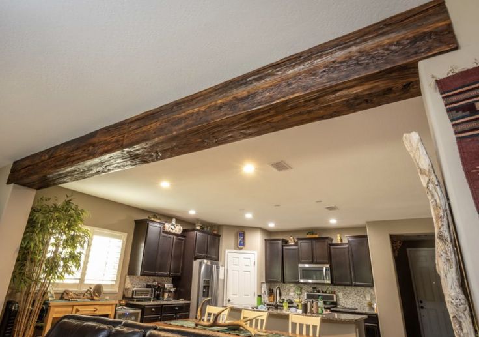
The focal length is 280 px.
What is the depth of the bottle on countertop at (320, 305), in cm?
475.8
